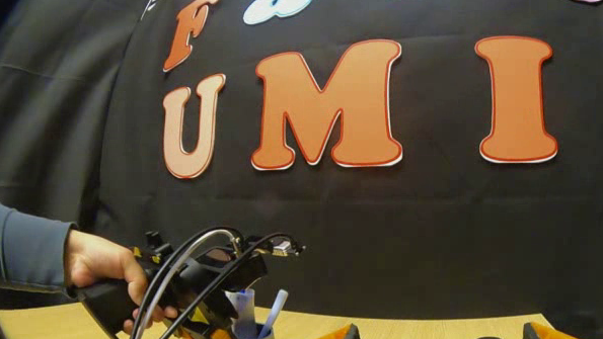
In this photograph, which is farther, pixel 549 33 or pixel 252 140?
pixel 252 140

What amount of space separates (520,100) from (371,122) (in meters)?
0.316

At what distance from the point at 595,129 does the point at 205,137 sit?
98.5cm

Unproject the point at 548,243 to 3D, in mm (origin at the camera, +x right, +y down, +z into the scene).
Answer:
(474, 169, 480)

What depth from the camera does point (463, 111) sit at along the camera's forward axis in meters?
0.574

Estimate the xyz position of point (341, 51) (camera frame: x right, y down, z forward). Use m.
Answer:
(0.072, -0.315, 0.721)

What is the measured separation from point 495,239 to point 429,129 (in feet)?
0.956

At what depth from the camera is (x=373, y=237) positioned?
2.180 feet

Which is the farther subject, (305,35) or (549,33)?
(305,35)

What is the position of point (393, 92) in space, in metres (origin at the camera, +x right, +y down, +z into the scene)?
(0.185, -0.187, 0.647)

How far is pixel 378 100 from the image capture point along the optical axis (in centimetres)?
66.1

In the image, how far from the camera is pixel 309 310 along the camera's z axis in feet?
2.443

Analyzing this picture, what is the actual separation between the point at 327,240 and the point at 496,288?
0.391 meters

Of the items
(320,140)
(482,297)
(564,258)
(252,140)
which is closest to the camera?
(564,258)

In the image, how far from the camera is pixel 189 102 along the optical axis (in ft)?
3.231

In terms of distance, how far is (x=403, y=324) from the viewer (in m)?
0.609

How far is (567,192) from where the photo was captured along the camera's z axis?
1.526 feet

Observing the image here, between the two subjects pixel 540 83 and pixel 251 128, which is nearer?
pixel 540 83

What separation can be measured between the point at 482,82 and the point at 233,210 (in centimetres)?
70.1

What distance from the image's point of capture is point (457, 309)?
1.877 ft

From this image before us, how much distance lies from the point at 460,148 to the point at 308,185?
0.350 metres

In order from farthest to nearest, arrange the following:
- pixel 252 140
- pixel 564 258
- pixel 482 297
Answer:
pixel 252 140 → pixel 482 297 → pixel 564 258

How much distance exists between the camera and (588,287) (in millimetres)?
424
